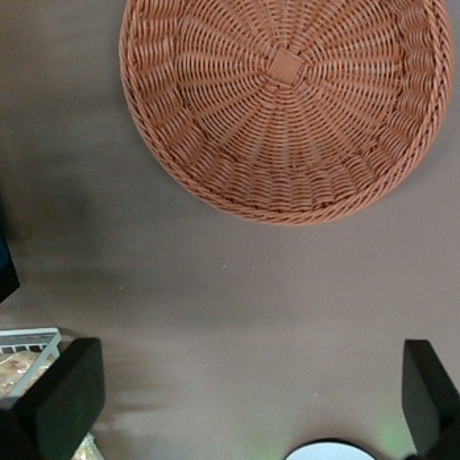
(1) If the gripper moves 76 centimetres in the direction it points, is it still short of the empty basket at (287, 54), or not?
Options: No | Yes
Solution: No
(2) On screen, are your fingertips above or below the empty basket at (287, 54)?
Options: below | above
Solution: below
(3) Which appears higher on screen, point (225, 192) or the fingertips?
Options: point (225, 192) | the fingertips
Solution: point (225, 192)
